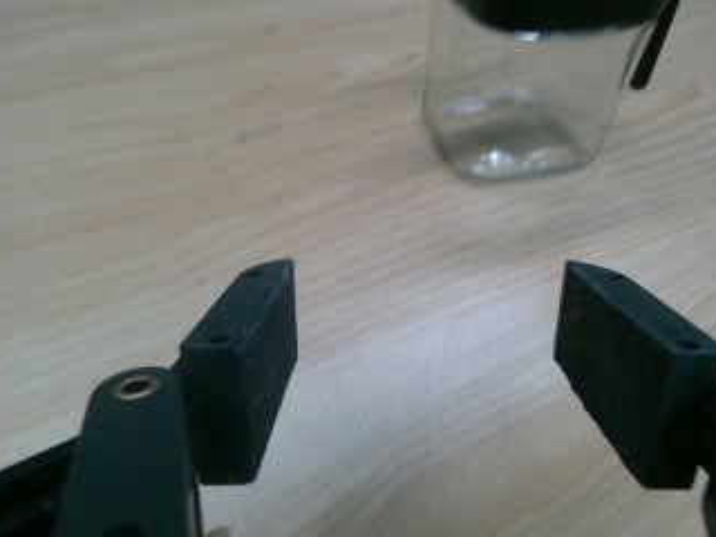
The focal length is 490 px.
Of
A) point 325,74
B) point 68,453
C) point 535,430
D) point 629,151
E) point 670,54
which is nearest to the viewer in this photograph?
point 68,453

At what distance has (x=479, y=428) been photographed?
14.1 cm

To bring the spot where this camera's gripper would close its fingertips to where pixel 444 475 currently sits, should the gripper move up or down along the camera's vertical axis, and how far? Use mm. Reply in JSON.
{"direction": "down", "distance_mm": 50}

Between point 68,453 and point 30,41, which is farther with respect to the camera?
point 30,41

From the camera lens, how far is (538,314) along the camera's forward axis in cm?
16.6

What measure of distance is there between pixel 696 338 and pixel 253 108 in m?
0.221

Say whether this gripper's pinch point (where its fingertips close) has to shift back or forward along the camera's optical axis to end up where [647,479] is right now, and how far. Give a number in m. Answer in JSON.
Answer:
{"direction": "back", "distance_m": 0.043}

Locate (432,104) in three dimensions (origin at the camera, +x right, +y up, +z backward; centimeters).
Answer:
(3.9, 8.4, -24.7)

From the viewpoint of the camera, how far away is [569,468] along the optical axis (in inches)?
5.24

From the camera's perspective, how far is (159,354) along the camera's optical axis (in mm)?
156

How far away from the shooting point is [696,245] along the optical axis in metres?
0.188

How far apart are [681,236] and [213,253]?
0.608 feet

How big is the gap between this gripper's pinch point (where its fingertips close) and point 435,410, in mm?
48

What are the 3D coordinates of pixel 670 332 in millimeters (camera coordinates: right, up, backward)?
(47, -10, -70)

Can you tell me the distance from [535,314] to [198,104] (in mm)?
190

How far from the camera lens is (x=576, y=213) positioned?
19.8cm

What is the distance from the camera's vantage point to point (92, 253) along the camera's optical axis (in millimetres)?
182

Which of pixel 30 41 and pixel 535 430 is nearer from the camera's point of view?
pixel 535 430

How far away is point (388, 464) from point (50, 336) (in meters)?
0.115

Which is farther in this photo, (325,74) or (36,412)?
(325,74)

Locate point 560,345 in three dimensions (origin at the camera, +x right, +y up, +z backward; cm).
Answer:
(4.2, -1.6, -9.9)

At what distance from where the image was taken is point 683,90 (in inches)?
10.33

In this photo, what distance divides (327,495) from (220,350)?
0.254ft

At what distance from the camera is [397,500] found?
0.129 metres

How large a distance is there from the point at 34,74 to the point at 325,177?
17.5 cm

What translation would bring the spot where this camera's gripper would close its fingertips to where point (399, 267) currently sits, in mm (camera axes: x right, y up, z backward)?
(0, 8, -66)

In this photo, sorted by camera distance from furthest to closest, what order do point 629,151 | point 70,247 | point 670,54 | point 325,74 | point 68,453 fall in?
point 670,54
point 325,74
point 629,151
point 70,247
point 68,453
